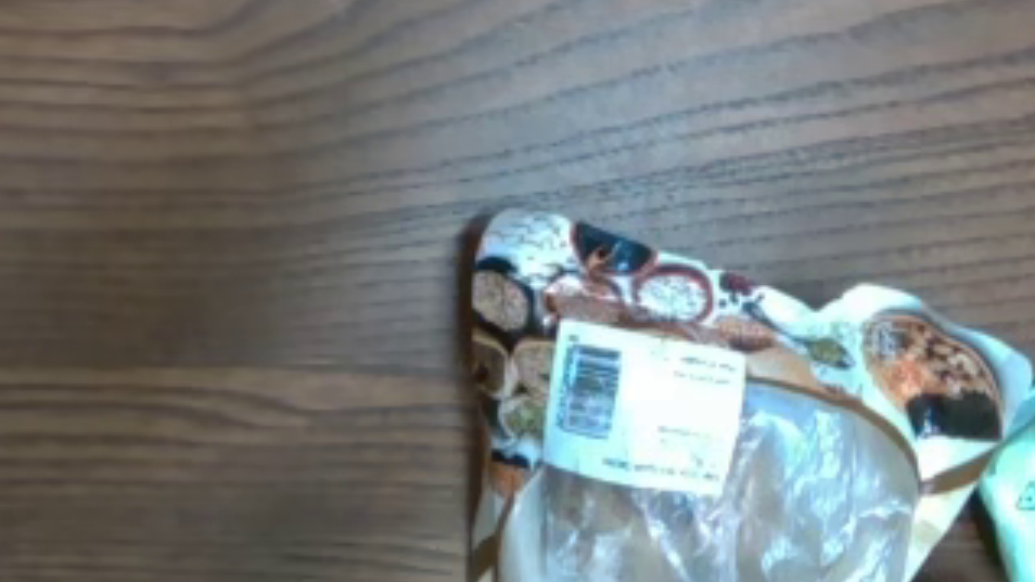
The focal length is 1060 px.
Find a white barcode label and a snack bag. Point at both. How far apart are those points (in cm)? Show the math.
White barcode label: at (646, 391), depth ≈ 27.0 cm
Snack bag: at (733, 430), depth ≈ 27.1 cm
Offset in the image plane ≈ 2.5 cm
Depth offset = 27.1 − 27.0 = 0.1 cm
Straight-line distance = √(offset in the image plane² + depth offset²) = √(2.5² + 0.1²) = 2.5 cm
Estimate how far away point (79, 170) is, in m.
0.300
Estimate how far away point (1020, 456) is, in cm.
31.0
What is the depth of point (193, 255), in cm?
30.4
